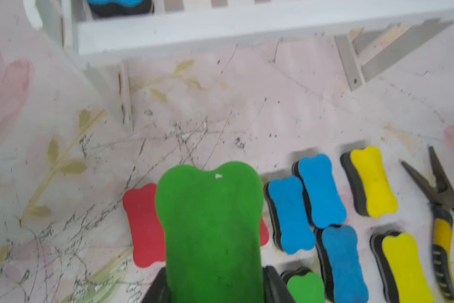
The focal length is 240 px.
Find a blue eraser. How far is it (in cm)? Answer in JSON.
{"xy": [294, 236], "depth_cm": 24.7}
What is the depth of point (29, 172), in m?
0.26
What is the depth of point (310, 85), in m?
0.31
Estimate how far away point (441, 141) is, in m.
0.31
